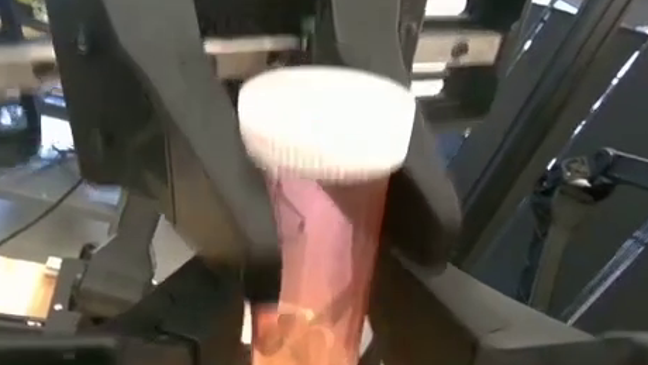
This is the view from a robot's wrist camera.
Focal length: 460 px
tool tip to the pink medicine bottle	0.05 m
